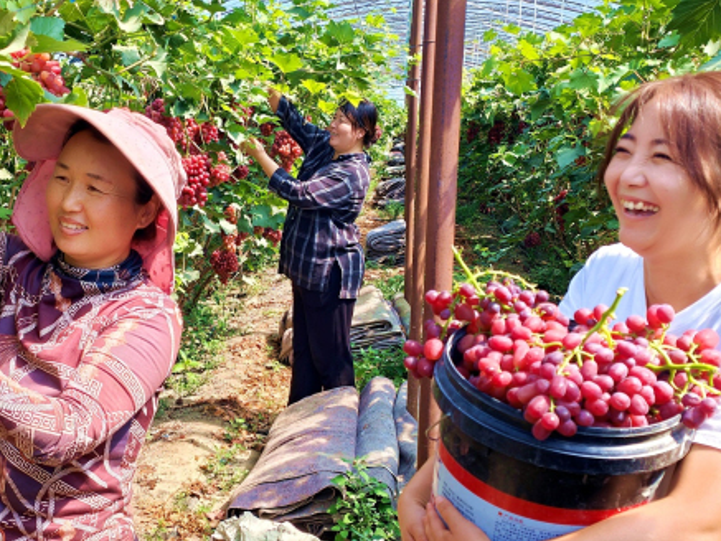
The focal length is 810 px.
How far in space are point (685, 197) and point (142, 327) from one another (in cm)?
100

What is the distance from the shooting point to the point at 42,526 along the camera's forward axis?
5.05 feet

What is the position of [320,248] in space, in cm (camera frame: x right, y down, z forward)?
(-26, -14, 521)

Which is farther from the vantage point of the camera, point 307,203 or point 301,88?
point 301,88

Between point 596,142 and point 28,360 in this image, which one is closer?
point 28,360

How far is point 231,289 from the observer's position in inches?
367

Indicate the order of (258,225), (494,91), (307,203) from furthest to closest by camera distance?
(494,91), (258,225), (307,203)

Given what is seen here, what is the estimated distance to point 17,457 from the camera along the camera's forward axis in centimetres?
152

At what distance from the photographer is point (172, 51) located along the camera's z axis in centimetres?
330

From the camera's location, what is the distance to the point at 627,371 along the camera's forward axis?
123cm

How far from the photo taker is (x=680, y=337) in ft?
4.51

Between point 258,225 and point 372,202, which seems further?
point 372,202

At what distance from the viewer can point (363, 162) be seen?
17.7 feet

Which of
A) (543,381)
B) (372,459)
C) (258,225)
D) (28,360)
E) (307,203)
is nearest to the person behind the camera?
(543,381)

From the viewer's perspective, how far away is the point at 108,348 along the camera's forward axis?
1.45 meters

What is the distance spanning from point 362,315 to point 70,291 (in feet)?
19.8

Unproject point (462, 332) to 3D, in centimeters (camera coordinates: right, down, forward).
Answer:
(18, 11, 148)

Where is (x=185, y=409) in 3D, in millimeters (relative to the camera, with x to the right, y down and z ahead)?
(-1268, 1014, 5767)

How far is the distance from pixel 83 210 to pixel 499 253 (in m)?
9.53

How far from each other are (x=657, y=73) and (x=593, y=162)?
156cm

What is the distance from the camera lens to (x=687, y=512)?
129 cm

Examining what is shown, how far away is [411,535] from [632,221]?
70 centimetres

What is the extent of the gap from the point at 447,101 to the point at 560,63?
4945 millimetres
